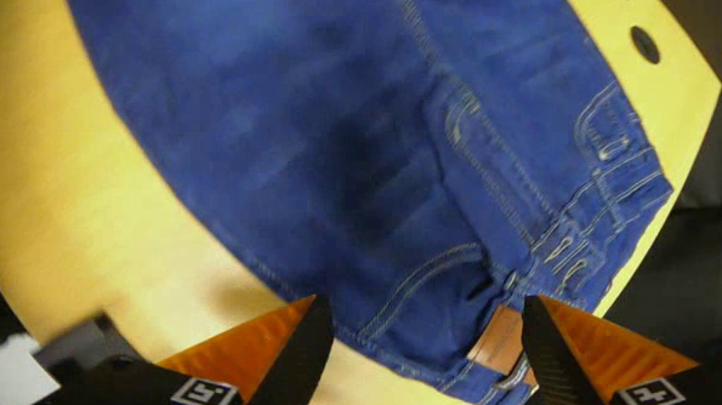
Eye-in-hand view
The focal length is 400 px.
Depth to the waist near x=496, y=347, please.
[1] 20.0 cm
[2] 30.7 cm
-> [1]
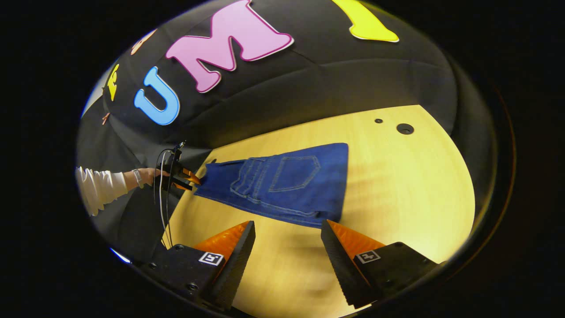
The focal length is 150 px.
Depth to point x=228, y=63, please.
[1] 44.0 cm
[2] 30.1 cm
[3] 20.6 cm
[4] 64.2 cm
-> [2]
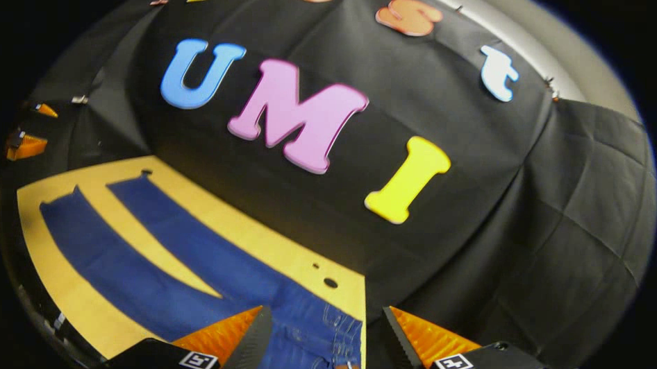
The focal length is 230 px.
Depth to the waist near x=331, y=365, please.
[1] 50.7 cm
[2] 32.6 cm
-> [2]
